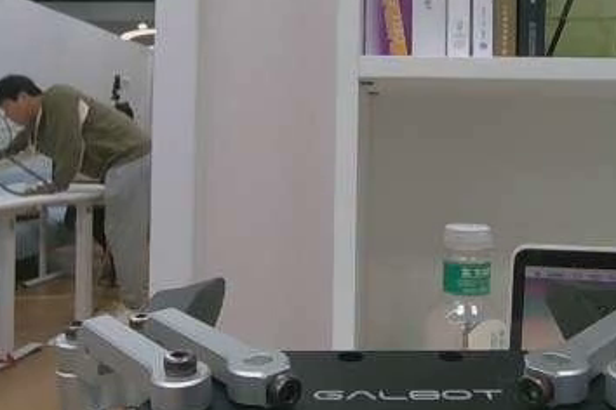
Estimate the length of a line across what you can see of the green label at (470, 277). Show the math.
Actual span ≈ 3.8 cm
Opposite edges: (444, 277), (489, 277)
Span in the image = 489 - 444 = 45 px
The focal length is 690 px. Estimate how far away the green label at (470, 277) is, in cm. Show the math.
Depth = focal length × actual span / span in the image = 690 × 3.8 / 45 = 58.3 cm
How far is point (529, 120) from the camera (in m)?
0.788
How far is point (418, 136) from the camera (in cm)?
79.8
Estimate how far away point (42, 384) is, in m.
2.779
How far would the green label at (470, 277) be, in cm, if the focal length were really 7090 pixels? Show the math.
Depth = focal length × actual span / span in the image = 7090 × 3.8 / 45 = 598.7 cm
